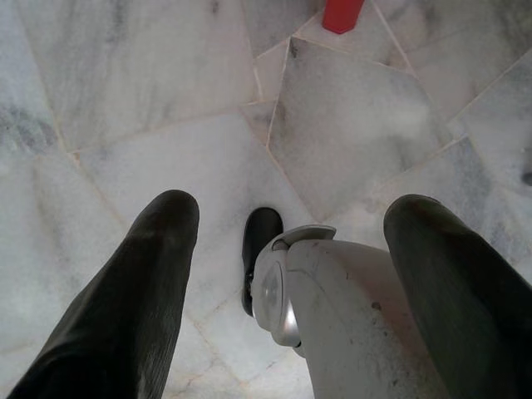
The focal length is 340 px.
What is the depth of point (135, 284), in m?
0.06
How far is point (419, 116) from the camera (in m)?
0.64
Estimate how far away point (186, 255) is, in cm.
8.9
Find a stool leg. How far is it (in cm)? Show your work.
Position in the image: (342, 12)
Endpoints: (322, 17), (358, 17)
Apparent span = 358 − 322 = 36 px
Real span ≈ 6.2 cm
Depth = focal length × real span ÷ apparent span = 340 × 6.2 ÷ 36 = 58.6 cm
